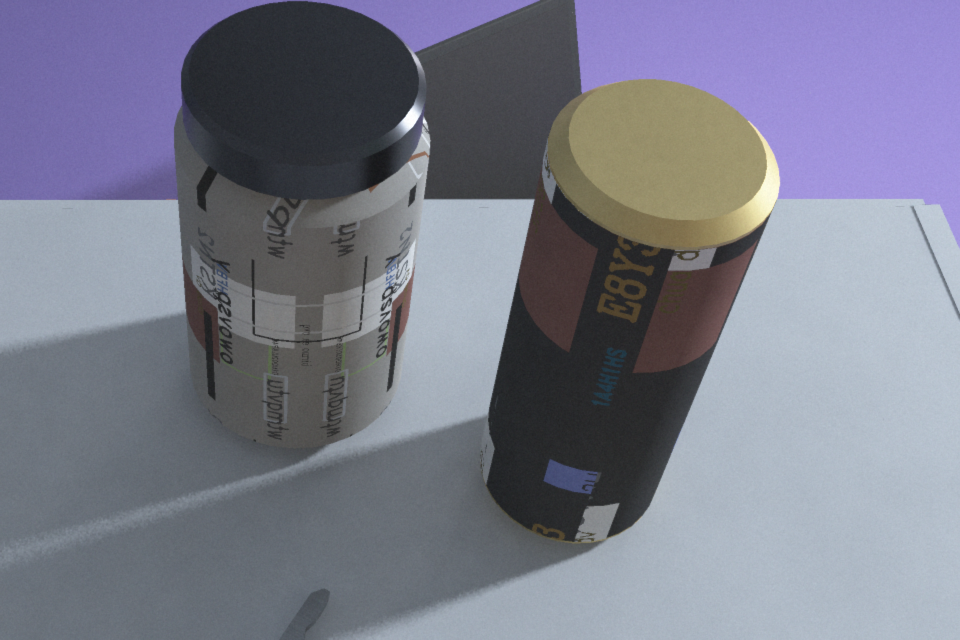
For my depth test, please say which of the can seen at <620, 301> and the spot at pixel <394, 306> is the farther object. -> The spot at pixel <394, 306>
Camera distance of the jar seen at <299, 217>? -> 321 millimetres
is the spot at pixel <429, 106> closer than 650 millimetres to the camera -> No
